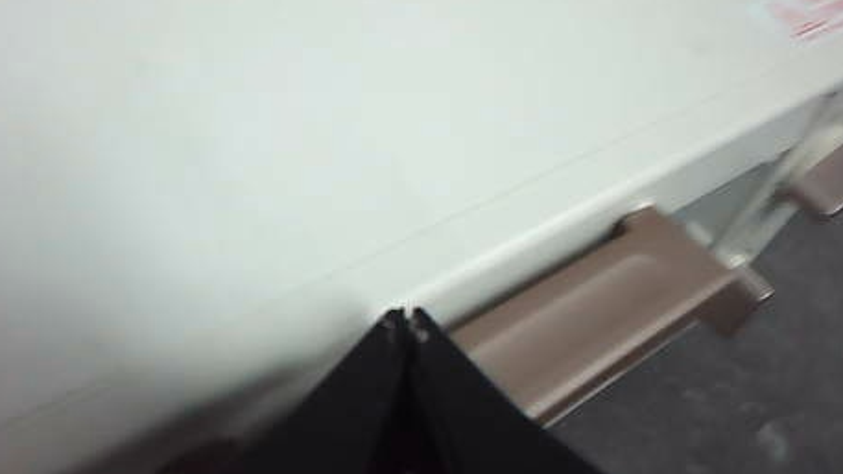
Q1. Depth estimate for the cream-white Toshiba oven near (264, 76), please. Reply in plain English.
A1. The cream-white Toshiba oven near (264, 76) appears at a camera distance of 209 millimetres.

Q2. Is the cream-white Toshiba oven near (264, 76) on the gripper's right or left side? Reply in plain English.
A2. With the gripper as reference, the cream-white Toshiba oven near (264, 76) sits to the left.

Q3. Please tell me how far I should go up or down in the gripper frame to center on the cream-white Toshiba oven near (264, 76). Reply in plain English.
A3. In the gripper frame, the vertical correction needed to align with the cream-white Toshiba oven near (264, 76) is 19 millimetres up.

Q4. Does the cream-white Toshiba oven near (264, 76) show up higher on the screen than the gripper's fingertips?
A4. Yes.

